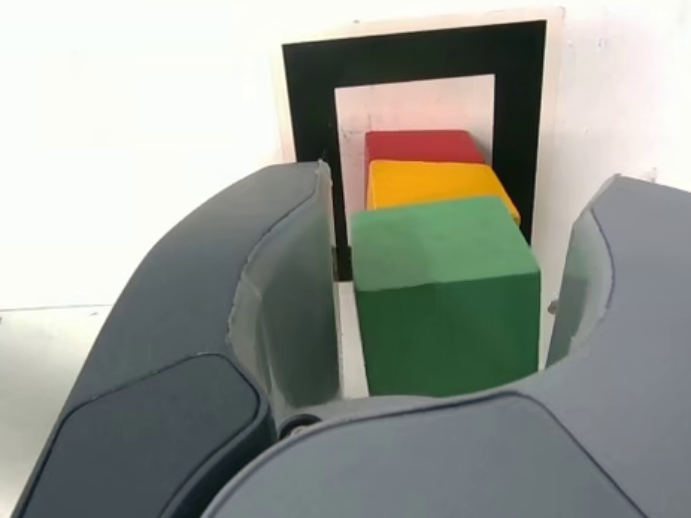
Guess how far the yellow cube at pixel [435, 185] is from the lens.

Roughly 7.1 inches.

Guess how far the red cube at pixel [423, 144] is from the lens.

Roughly 8.5 inches.

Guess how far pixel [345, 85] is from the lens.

Roughly 8.7 inches.

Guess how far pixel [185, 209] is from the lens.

Roughly 9.7 inches.

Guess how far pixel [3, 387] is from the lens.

Roughly 11.7 inches.

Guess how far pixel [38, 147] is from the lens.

Roughly 9.1 inches.

